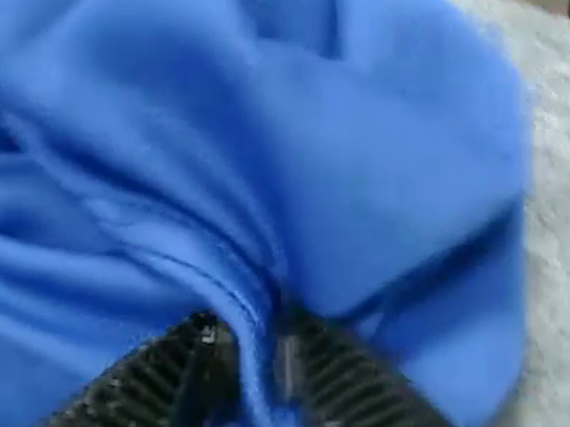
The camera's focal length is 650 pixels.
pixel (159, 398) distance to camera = 100 millimetres.
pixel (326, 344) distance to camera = 115 millimetres.
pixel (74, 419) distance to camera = 94 millimetres.
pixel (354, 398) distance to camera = 100 millimetres.
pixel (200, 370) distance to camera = 114 millimetres.
